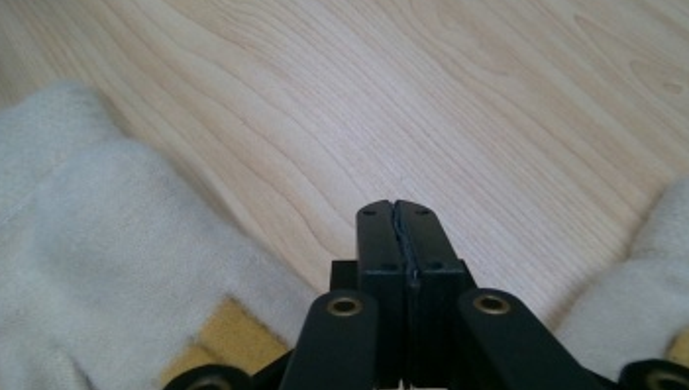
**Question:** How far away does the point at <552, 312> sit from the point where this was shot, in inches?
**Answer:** It's 6.5 inches away.

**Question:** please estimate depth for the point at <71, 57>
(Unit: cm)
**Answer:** I'd estimate 21.7 centimeters.

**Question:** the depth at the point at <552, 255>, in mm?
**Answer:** 174 millimeters.

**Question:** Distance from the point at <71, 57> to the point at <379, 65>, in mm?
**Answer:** I'd say 154 millimeters.

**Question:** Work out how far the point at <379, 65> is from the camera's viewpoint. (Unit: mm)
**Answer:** It's 216 millimeters away.

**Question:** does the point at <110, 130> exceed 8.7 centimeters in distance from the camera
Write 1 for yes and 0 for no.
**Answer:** 1

